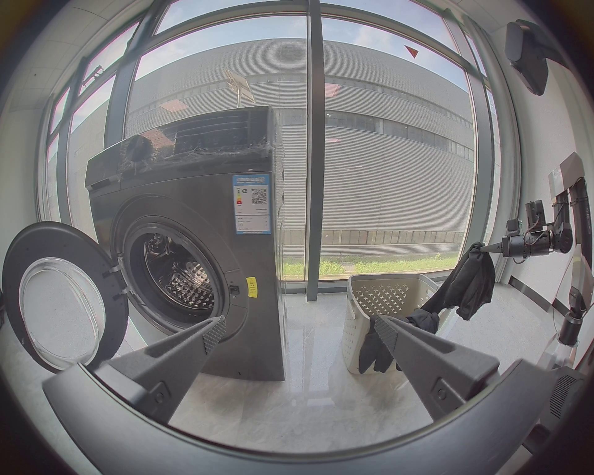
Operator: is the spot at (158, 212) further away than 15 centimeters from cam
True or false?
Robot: true
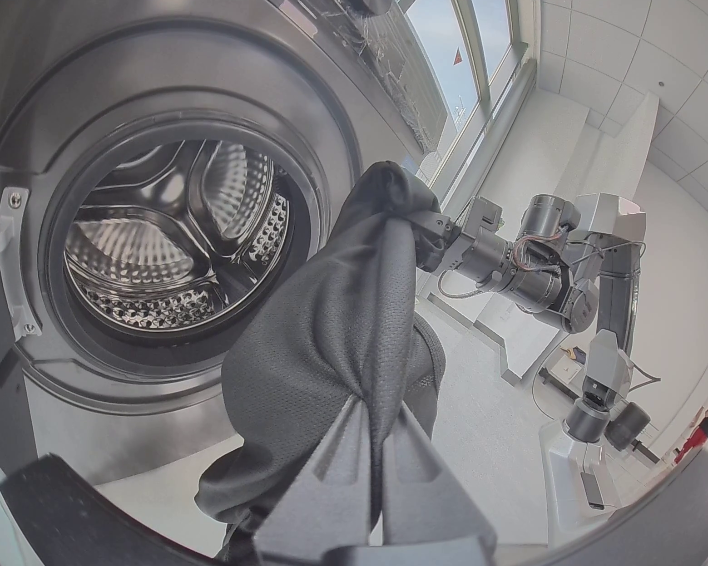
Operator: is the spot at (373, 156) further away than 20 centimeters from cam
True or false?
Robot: true
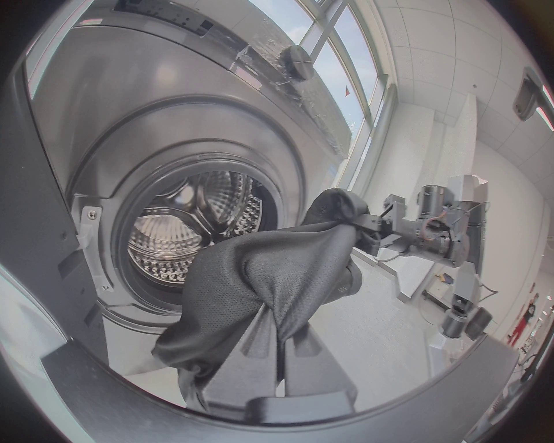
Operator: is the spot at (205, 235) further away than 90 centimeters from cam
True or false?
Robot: false
